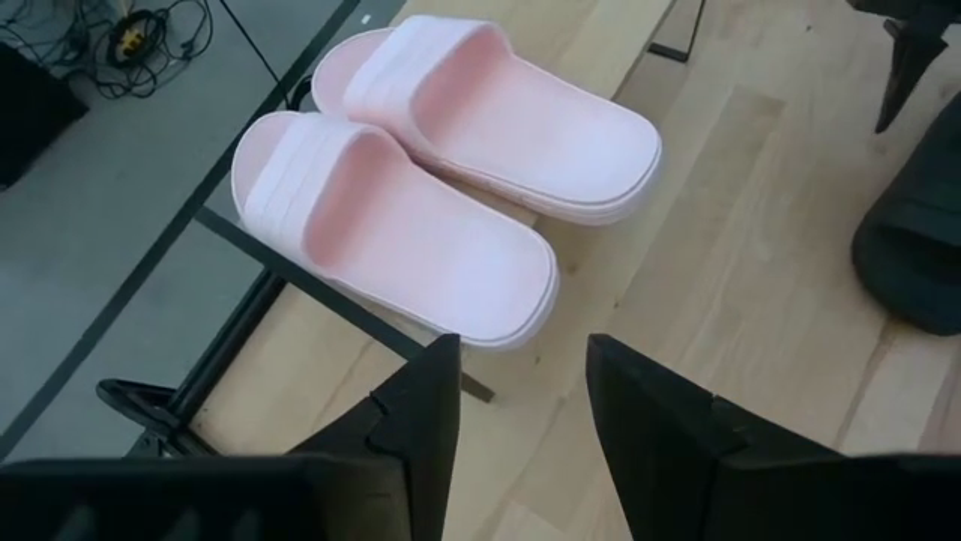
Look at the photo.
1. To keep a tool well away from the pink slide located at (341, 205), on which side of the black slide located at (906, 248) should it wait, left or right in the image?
right
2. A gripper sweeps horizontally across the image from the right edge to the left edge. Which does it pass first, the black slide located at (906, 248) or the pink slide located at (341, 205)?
the black slide
